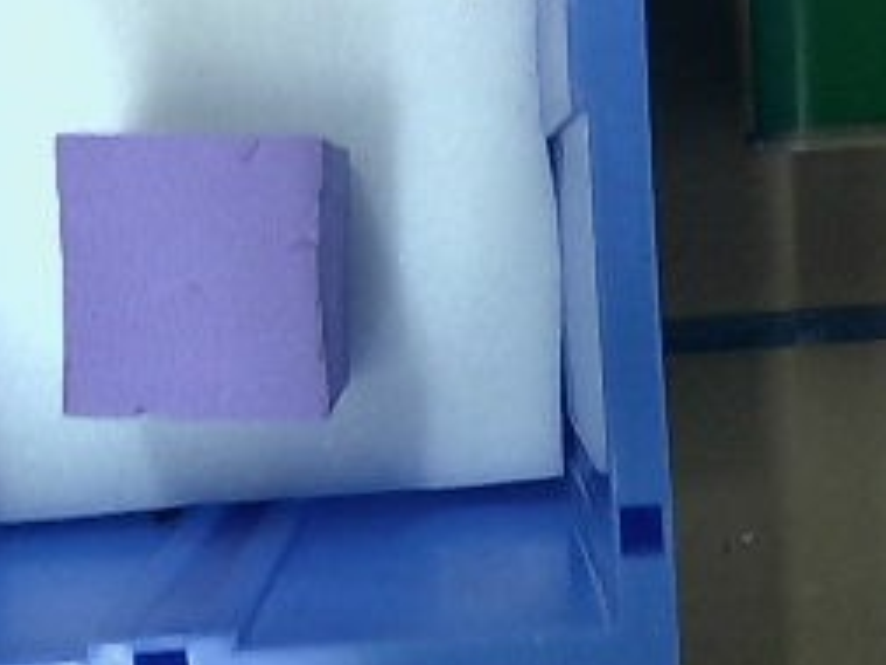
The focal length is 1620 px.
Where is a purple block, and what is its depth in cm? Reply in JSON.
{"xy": [204, 246], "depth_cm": 34.6}
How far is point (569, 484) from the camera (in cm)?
41.0
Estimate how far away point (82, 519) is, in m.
0.423
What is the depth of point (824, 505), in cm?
44.6
